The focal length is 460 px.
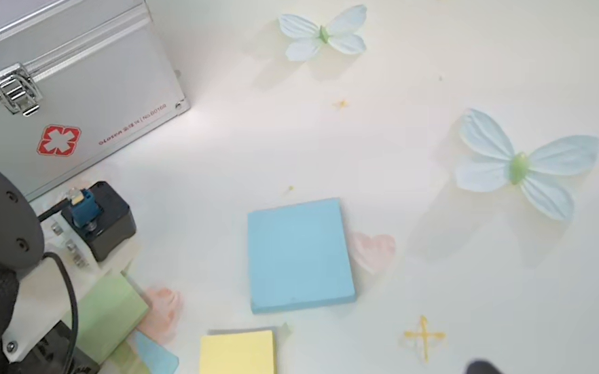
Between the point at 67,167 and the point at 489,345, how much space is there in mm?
393

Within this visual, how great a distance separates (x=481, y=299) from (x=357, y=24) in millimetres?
305

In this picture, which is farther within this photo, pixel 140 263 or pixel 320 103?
pixel 320 103

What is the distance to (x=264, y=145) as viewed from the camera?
0.442m

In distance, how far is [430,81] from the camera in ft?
1.507

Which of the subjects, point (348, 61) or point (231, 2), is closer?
point (348, 61)

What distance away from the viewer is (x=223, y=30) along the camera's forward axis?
539 mm

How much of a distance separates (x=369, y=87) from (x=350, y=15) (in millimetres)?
114

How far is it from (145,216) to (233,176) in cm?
8.7

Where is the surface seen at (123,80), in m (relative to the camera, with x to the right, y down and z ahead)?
(-0.168, -0.095, 0.413)

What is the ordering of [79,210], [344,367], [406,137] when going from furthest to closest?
[406,137], [344,367], [79,210]

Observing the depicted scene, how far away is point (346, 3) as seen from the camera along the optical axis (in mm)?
537

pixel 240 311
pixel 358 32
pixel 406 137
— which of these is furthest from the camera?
pixel 358 32

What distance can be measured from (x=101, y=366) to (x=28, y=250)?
18.6 cm

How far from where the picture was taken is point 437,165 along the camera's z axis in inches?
16.14

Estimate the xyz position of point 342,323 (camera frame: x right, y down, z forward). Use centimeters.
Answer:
(2.9, 8.9, 35.1)

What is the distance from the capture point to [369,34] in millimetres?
504

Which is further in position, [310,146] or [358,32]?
[358,32]

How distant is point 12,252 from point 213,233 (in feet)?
0.721

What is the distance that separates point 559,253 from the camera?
0.359 metres

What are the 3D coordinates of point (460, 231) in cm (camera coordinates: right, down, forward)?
(12.4, 3.0, 37.7)

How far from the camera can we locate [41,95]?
0.373m

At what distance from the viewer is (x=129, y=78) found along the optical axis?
413 mm
